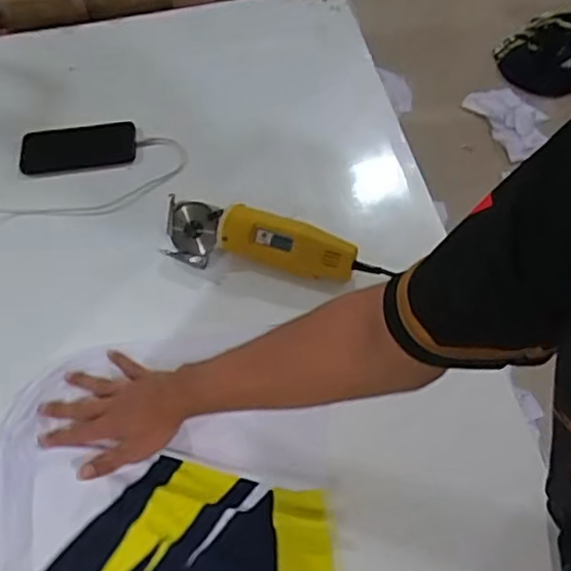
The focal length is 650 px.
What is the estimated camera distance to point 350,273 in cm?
77.0

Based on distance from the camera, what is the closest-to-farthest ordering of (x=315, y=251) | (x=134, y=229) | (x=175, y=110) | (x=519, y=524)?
1. (x=519, y=524)
2. (x=315, y=251)
3. (x=134, y=229)
4. (x=175, y=110)

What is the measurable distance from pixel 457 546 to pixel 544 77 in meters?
1.741

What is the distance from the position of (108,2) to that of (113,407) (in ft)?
2.467

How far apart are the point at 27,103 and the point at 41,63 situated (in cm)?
7.8

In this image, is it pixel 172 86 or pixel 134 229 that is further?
pixel 172 86

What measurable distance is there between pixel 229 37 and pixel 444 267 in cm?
77.4

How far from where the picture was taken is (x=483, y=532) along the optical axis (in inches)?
24.56

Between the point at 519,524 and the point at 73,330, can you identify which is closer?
the point at 519,524

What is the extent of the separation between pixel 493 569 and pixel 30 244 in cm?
67.8

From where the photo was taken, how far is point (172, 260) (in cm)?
81.6

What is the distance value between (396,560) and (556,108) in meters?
1.711

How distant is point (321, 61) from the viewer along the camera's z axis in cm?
103.5

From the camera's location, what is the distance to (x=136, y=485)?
0.669m

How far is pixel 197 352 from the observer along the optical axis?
28.65 inches

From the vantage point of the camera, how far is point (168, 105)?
0.965m

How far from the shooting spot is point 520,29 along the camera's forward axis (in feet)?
7.044

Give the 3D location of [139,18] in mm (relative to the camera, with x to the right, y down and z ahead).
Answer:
(-243, -443, 1088)

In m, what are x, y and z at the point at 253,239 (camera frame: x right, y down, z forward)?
(-0.039, -0.055, 0.780)

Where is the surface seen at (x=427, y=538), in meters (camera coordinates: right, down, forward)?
(0.136, 0.243, 0.622)

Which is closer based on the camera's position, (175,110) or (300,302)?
(300,302)

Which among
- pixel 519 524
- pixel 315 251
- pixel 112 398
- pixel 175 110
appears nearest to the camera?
pixel 519 524

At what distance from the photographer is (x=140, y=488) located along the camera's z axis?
26.28 inches
